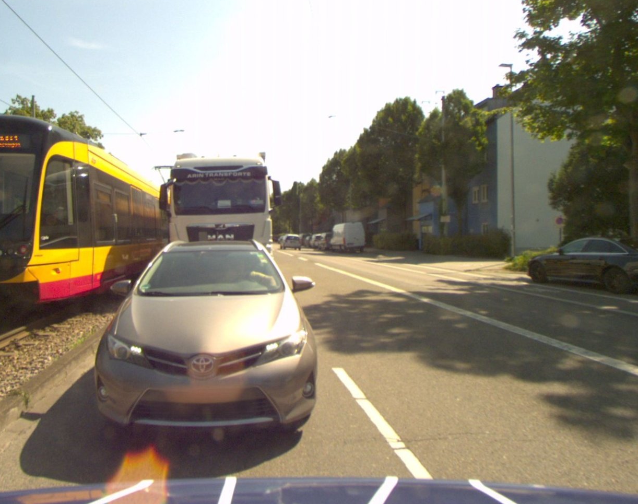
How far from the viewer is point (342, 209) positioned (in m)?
65.8

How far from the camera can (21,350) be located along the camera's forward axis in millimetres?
6413

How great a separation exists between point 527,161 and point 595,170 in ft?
41.4

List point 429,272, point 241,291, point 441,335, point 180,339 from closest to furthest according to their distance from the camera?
point 180,339
point 241,291
point 441,335
point 429,272

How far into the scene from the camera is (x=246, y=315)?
4113mm

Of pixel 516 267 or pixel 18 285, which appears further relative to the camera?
pixel 516 267

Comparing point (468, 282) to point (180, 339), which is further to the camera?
point (468, 282)

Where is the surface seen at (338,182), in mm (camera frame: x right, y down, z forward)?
(1785, -9159, 63996)

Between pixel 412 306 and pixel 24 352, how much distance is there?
24.8ft

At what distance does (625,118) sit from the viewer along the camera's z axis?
732 inches

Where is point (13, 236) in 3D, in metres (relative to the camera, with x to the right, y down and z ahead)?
(-4.54, -0.22, 6.31)

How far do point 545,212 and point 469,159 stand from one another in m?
6.51

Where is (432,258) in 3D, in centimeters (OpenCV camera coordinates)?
(680, 39, 3236)

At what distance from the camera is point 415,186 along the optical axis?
49.2 m

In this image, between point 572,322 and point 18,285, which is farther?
point 572,322

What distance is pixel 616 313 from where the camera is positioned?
10927 millimetres

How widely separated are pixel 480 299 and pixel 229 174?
21.7 feet

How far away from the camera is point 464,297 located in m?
12.6

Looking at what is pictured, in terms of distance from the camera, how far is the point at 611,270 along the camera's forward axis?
549 inches

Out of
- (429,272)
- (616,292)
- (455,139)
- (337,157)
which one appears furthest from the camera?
(337,157)

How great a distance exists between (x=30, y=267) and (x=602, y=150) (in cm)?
2111

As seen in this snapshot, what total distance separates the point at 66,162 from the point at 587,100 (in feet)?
46.4

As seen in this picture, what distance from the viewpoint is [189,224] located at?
10591 mm
